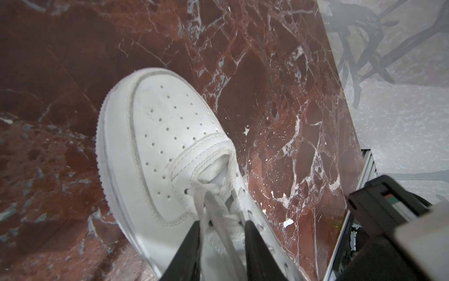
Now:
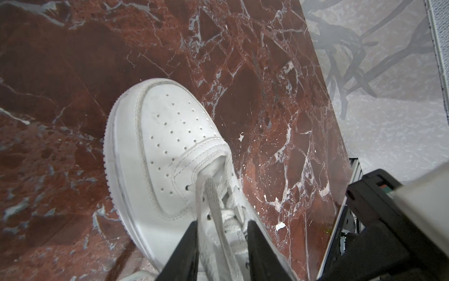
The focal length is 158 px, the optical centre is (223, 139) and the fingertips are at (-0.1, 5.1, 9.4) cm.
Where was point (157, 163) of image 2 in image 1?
[152, 165]
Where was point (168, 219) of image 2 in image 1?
[166, 225]
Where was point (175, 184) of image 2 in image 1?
[172, 187]
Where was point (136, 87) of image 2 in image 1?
[127, 79]
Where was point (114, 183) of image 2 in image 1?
[108, 186]
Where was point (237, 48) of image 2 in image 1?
[241, 33]
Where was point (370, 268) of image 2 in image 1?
out of view
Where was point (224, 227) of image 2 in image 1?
[228, 234]
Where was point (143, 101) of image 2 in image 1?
[135, 95]
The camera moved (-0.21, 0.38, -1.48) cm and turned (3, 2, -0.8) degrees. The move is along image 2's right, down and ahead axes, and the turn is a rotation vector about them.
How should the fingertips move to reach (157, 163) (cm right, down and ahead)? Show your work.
Same point in image 1: (152, 165)
Lens distortion: small
With the camera's turn undone = (152, 165) rotated by (-3, -2, 0.8) degrees = (144, 173)
Parallax in x = 144 − 157 = -13 px
Pixels from centre = 144 − 223 = -79 px
Depth = (focal length × move right − pixels from centre × move ahead) ÷ parallax = (158 × (-0.21) − (-79) × (-1.48)) ÷ (-13) = (-33.18 − 116.92) ÷ (-13) = -150.1 ÷ (-13) = 11.5 cm
Right of the camera = (x − centre x) × depth ÷ focal length = (157 − 223) × 11.5 ÷ 158 = -4.8 cm
Down from the camera = (y − centre y) × depth ÷ focal length = (163 − 139) × 11.5 ÷ 158 = 1.7 cm
From the fingertips = (right, down, depth) − fingertips = (-4.8, 1.7, 11.5) − (-0.1, 5.1, 9.4) = (-4.7, -3.4, 2.1) cm
Between the fingers? no
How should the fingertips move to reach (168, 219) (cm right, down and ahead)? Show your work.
Same point in image 1: (166, 225)
Lens distortion: small
With the camera's turn undone = (166, 225) rotated by (-3, -2, 0.8) degrees = (156, 236)
Parallax in y = 236 − 219 = 17 px
Pixels from centre = 236 − 139 = 97 px
Depth = (focal length × move down − pixels from centre × move ahead) ÷ parallax = (158 × 0.38 − 97 × (-1.48)) ÷ 17 = (60.04 − (-143.56)) ÷ 17 = 203.6 ÷ 17 = 12.0 cm
Right of the camera ≈ -4.2 cm
Down from the camera ≈ 5.7 cm
From the fingertips = (right, down, depth) − fingertips = (-4.2, 5.7, 12.0) − (-0.1, 5.1, 9.4) = (-4.1, 0.6, 2.6) cm
Between the fingers? no
